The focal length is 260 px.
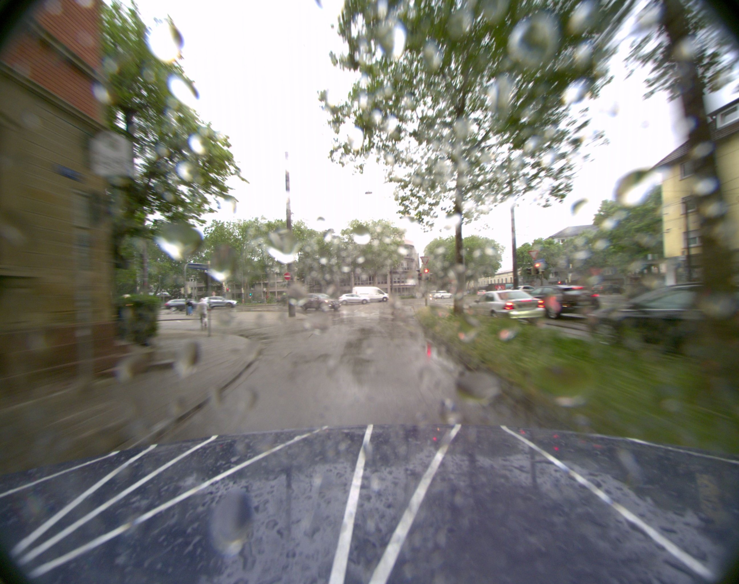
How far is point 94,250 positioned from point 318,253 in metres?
58.6

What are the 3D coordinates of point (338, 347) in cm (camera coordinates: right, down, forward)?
(-102, 164, 813)

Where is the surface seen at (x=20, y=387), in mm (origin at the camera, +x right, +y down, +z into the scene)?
(-4820, 1278, 3568)

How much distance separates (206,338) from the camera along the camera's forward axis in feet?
38.3

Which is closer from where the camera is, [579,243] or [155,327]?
[155,327]

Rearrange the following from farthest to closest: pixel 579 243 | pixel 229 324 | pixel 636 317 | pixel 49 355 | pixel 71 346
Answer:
pixel 579 243
pixel 229 324
pixel 636 317
pixel 71 346
pixel 49 355

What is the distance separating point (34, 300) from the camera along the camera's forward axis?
3.82 m

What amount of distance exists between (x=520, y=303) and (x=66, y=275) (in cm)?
1218

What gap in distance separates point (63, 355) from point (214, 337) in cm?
843

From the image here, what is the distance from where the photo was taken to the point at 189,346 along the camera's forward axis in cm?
900

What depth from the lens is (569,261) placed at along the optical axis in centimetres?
6295

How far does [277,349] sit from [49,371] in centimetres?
483

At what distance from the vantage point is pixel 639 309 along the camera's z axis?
5483mm

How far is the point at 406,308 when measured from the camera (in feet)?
78.6

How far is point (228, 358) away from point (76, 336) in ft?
10.9

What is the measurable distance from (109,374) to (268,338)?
5922mm

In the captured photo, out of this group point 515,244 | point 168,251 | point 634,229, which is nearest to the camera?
point 515,244

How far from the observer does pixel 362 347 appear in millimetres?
7933

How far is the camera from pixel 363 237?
6790 centimetres

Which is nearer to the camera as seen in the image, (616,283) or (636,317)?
(636,317)

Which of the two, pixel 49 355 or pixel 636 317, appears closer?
pixel 49 355

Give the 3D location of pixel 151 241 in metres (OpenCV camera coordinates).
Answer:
(-9.18, -2.24, 10.84)

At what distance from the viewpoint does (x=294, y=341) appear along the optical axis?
382 inches
